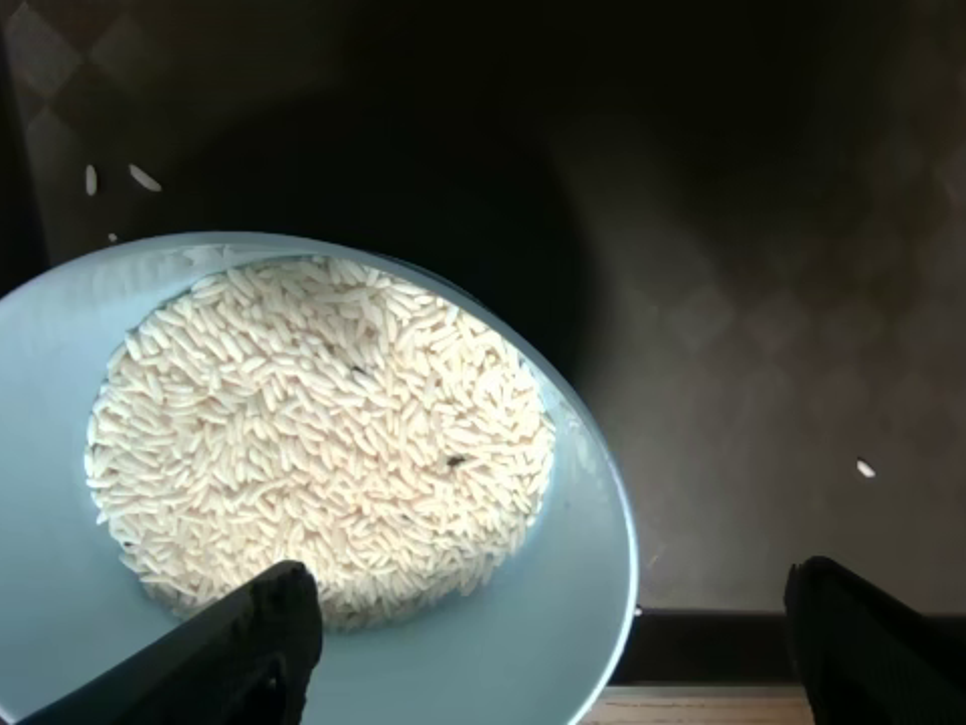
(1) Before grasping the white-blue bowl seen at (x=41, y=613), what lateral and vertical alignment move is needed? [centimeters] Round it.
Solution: Adjust 10 cm left and 2 cm down.
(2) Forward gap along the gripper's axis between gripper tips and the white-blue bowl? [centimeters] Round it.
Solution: Roughly 2 cm ahead of the tips.
